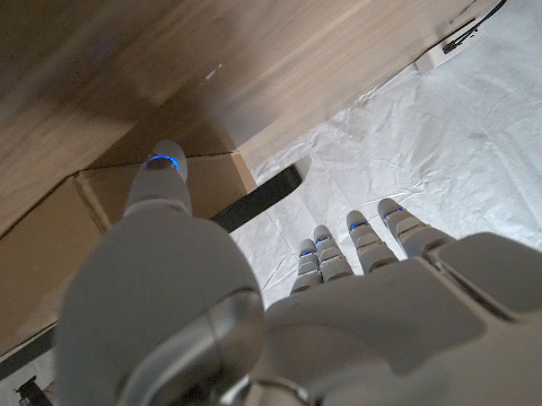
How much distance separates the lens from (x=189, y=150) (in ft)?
0.780

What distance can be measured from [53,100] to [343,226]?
0.768 meters

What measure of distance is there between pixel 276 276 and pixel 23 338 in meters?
0.709

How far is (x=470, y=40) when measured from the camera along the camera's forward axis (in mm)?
631

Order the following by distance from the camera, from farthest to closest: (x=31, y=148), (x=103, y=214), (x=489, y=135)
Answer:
1. (x=489, y=135)
2. (x=103, y=214)
3. (x=31, y=148)

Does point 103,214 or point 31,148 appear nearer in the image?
point 31,148

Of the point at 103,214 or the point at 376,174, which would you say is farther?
the point at 376,174

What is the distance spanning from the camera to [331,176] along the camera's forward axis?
30.67 inches

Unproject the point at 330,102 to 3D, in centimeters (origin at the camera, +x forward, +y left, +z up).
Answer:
(48.4, -11.4, 17.6)

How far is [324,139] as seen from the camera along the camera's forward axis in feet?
2.533

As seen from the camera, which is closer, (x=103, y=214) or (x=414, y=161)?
(x=103, y=214)

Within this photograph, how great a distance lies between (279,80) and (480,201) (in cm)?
78.3

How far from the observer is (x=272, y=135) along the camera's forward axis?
1.501 feet

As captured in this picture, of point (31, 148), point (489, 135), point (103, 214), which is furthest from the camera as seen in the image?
point (489, 135)

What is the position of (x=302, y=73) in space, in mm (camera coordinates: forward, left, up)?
(227, -28, 105)

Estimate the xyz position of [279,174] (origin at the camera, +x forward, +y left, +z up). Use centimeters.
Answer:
(12.5, -0.4, 1.3)

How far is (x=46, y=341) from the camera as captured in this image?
6.92 inches

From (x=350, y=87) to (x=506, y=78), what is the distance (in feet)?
1.758

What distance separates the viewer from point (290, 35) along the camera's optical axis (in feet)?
0.496

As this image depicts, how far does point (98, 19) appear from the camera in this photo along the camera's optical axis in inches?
2.96

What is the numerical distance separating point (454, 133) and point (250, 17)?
80.2 centimetres

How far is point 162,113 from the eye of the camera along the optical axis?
0.145 m

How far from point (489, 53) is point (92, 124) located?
934 millimetres
